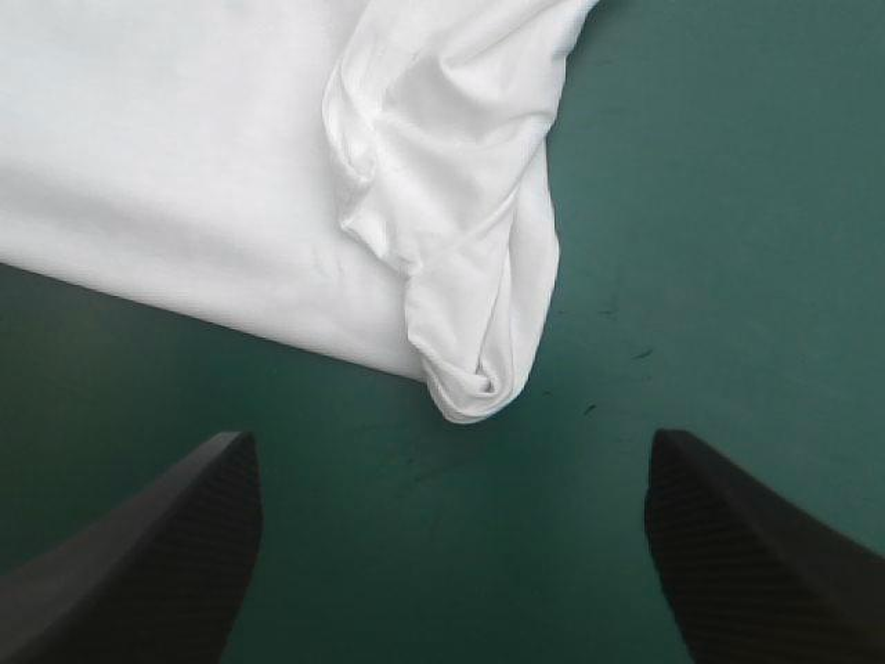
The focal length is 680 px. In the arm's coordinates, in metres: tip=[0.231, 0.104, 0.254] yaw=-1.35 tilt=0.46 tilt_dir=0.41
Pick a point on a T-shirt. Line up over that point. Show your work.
T-shirt: pixel (306, 173)
Where the gripper would land: (476, 415)
Error right in the image ~ -0.075 m
Error up in the image ~ 0.099 m
Image right, in the arm's axes = (cos(yaw), sin(yaw)) = (cos(-1.35), sin(-1.35)) = (0.219, -0.976)
Image up, in the arm's axes = (-sin(yaw), cos(yaw)) = (0.976, 0.219)
Move = error right * image right + error up * image up = -0.075 * (0.219, -0.976) + 0.099 * (0.976, 0.219) = (0.080, 0.095) m
Goal = tip + move = (0.231, 0.104) + (0.080, 0.095) = (0.311, 0.199) m
Length of the move = sqrt(0.080**2 + 0.095**2) = 0.124 m
Lined up before moving (within 0.02 m)? 0.124 >= 0.02, so no
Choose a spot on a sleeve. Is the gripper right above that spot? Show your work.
Sleeve: pixel (440, 103)
Where the gripper would land: (476, 415)
Error right in the image ~ -0.016 m
Error up in the image ~ 0.124 m
Image right, in the arm's axes = (cos(yaw), sin(yaw)) = (cos(-1.35), sin(-1.35)) = (0.219, -0.976)
Image up, in the arm's axes = (-sin(yaw), cos(yaw)) = (0.976, 0.219)
Move = error right * image right + error up * image up = -0.016 * (0.219, -0.976) + 0.124 * (0.976, 0.219) = (0.118, 0.043) m
Goal = tip + move = (0.231, 0.104) + (0.118, 0.043) = (0.349, 0.147) m
Length of the move = sqrt(0.118**2 + 0.043**2) = 0.126 m
Lined up (within 0.02 m)? 0.126 >= 0.02, so no
